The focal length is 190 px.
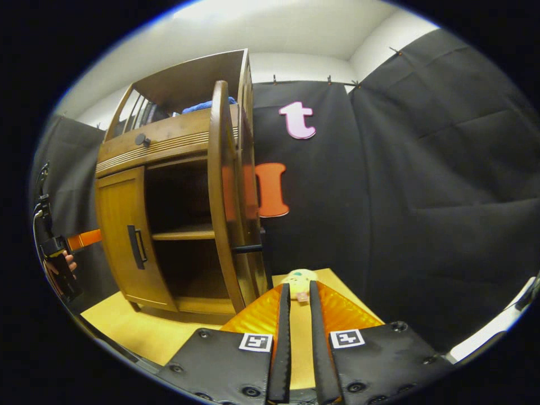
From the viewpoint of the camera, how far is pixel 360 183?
89.9 centimetres

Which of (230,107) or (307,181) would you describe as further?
(307,181)

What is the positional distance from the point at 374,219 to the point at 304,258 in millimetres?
466

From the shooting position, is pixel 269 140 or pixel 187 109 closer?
pixel 187 109

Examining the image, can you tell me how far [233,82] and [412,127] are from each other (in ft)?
2.814

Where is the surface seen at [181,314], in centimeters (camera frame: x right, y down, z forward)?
(-35.4, 46.7, 49.5)

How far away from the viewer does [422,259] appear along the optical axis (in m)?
0.519

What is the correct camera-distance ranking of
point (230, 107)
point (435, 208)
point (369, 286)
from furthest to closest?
point (369, 286) > point (435, 208) > point (230, 107)

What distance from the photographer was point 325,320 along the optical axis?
0.077 metres

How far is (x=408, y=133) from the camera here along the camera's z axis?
575 mm

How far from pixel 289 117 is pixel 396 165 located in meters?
0.654

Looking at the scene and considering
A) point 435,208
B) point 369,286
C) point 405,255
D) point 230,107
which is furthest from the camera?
point 369,286

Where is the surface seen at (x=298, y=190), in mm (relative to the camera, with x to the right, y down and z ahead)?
(150, -74, 945)

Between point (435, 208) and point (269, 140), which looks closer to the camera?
point (435, 208)

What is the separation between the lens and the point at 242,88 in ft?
1.392

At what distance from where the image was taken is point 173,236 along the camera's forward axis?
1.374ft

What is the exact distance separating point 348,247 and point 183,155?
0.939 meters

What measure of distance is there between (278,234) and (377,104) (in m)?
1.021

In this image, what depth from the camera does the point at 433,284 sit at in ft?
1.404

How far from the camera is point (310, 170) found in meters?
0.936

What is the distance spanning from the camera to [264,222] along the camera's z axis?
95.9 centimetres

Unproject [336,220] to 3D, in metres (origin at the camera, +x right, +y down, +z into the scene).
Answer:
(0.361, 0.109, 0.924)

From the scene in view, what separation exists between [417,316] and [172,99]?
175.5cm
